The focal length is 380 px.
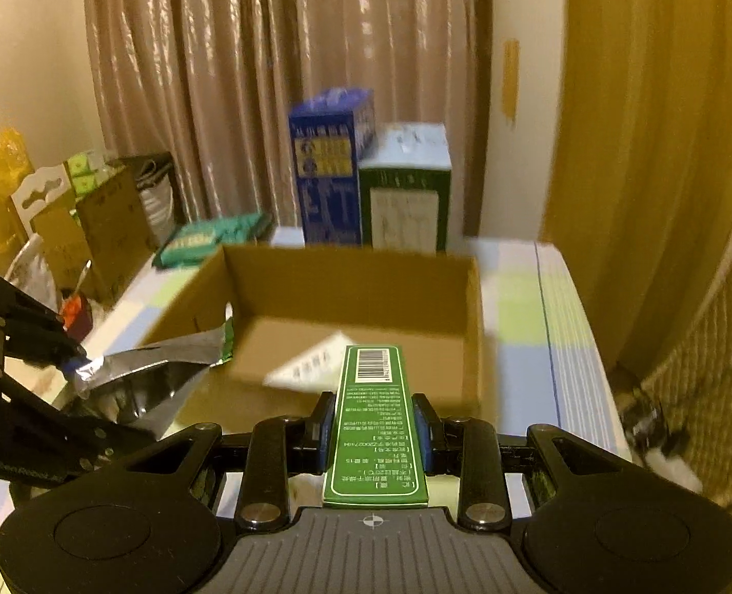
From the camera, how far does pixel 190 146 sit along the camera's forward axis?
147.4 centimetres

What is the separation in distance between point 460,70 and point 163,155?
49.99 inches

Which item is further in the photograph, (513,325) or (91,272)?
(91,272)

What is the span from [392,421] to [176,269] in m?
0.689

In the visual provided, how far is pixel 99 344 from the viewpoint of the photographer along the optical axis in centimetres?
52.2

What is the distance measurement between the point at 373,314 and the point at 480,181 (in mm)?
1128

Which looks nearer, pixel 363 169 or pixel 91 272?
pixel 363 169

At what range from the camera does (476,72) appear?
3.867ft

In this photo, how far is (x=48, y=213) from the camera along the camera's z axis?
0.910 metres

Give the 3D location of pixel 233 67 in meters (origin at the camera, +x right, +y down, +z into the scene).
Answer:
(-0.535, -0.930, 1.284)

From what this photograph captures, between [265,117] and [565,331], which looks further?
[265,117]

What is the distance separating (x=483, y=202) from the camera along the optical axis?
4.711 feet

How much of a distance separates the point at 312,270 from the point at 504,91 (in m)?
0.798

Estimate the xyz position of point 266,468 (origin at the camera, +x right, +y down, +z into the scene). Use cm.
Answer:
(-2.0, 3.5, 7.1)

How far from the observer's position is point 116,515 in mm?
46

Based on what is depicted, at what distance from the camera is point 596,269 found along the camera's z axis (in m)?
0.704

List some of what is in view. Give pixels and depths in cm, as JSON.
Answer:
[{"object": "blue carton", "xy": [330, 171], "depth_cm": 51.1}, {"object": "green packet", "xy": [209, 235], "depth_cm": 68.0}, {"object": "white packet", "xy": [317, 363], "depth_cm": 45.1}, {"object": "table", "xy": [542, 345], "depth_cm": 48.8}]

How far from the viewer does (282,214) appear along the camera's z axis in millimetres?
1593
